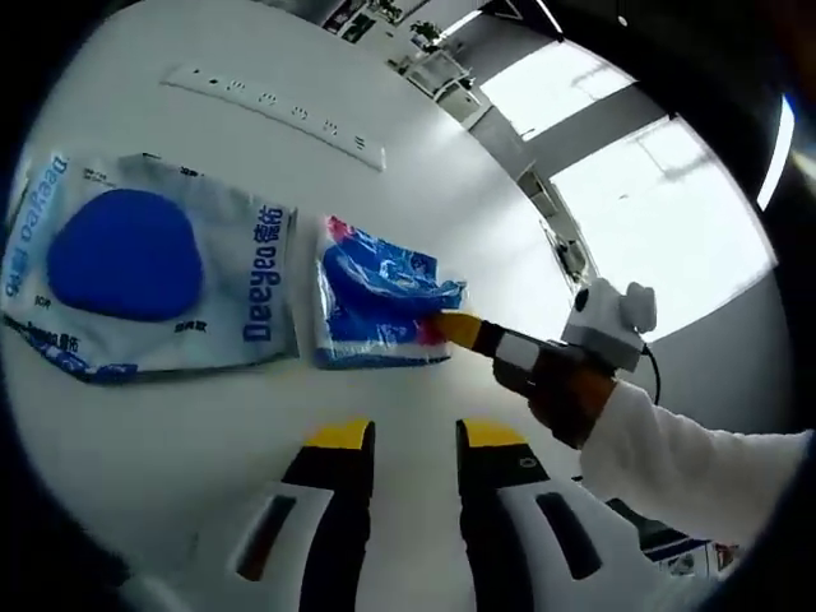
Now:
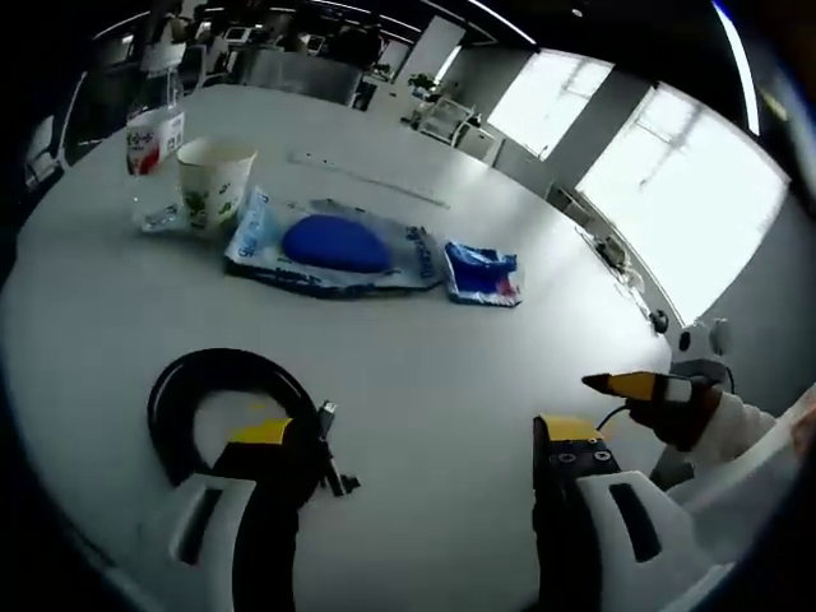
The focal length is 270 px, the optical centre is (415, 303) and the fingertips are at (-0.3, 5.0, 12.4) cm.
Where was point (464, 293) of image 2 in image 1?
[346, 346]
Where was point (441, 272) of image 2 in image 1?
[290, 323]
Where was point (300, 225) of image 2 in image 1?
[81, 214]
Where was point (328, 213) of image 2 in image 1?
[137, 185]
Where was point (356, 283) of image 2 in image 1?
[120, 357]
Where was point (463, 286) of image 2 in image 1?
[348, 330]
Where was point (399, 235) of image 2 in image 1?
[243, 229]
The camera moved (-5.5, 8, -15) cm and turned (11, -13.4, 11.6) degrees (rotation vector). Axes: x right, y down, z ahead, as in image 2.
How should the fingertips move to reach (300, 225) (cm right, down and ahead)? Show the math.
Match in image 1: (81, 214)
Lens distortion: large, but it has little effect on this depth
Corrected for the turn = (81, 214) rotated by (-11, 13.4, -11.6) degrees = (207, 328)
Parallax in y = 328 − 225 = 103 px
Pixels from centre = 328 − 303 = 25 px
Depth = (focal length × move down − pixels from centre × move ahead) / parallax = (270 × 8 − 25 × (-15)) / 103 = (2160 − (-375)) / 103 = 2535 / 103 = 24.6 cm
Right of the camera ≈ -11.7 cm
Down from the camera ≈ -7.9 cm
From the fingertips = (right, down, depth) − fingertips = (-11.7, -7.9, 24.6) − (-0.3, 5.0, 12.4) = (-11.4, -12.9, 12.2) cm
Between the fingers? no
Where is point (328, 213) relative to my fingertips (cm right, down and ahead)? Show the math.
Match in image 1: (137, 185)
Lens distortion: too large to triangulate
Estimated depth ≈ 27.2 cm
Right of the camera ≈ -9.5 cm
Down from the camera ≈ -9.8 cm
From the fingertips = (right, down, depth) − fingertips = (-9.5, -9.8, 27.2) − (-0.3, 5.0, 12.4) = (-9.2, -14.8, 14.8) cm
Between the fingers? no
